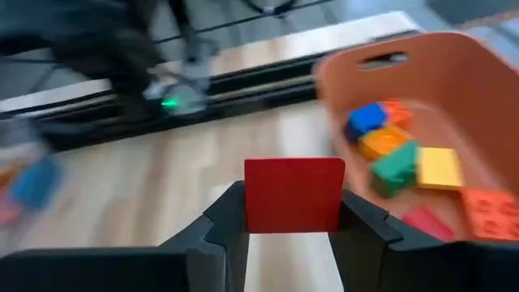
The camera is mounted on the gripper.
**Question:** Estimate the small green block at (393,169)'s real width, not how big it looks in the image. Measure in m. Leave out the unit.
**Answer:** 0.04

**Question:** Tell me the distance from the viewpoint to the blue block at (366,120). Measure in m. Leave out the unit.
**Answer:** 0.25

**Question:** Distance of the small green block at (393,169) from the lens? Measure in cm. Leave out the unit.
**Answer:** 22

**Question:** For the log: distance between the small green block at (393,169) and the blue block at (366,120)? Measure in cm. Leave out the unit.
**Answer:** 5

